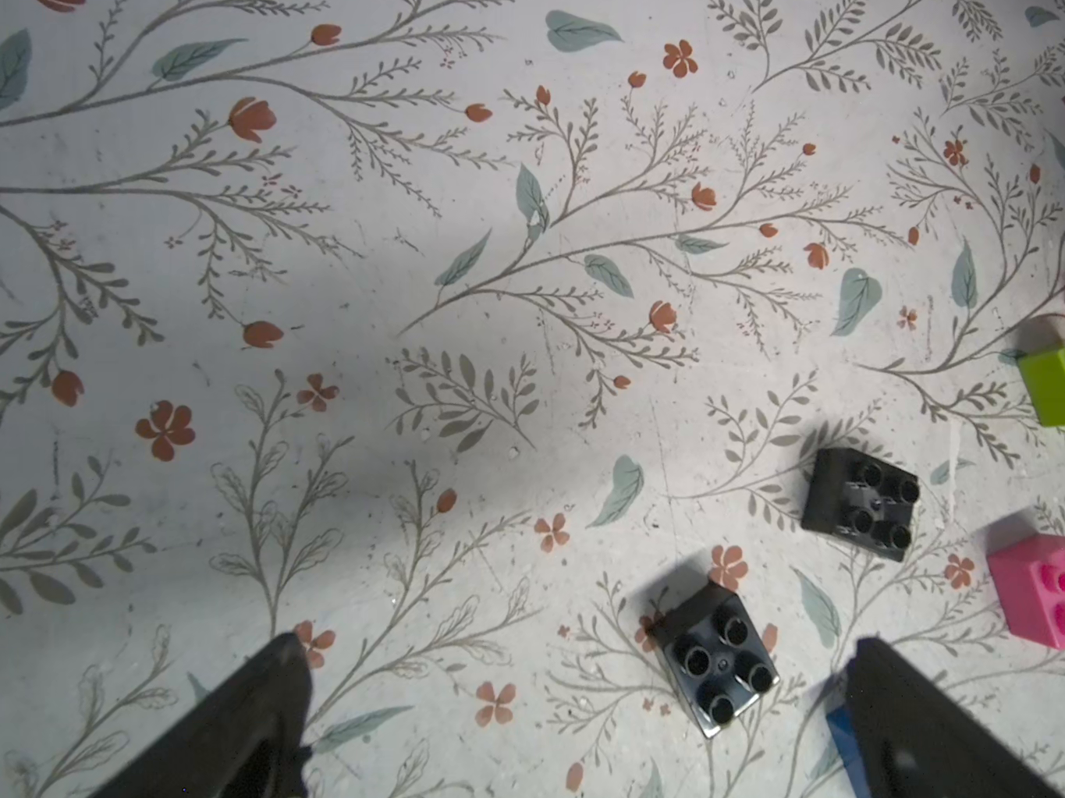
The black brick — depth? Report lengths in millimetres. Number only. 174
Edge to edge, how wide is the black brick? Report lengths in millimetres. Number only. 31
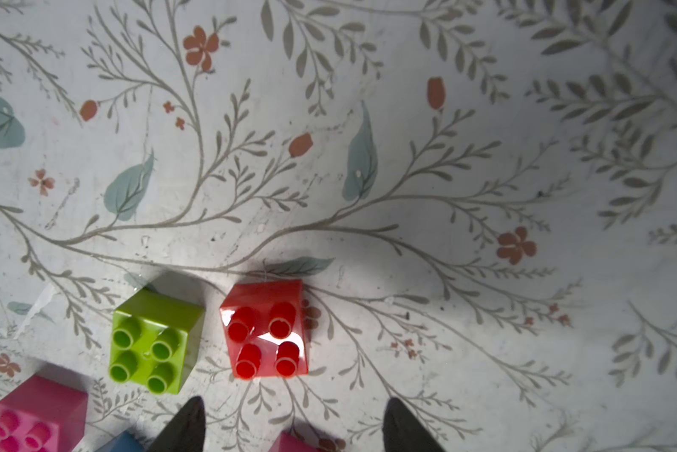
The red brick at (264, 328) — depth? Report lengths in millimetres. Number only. 112
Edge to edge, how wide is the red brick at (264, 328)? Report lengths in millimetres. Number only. 30
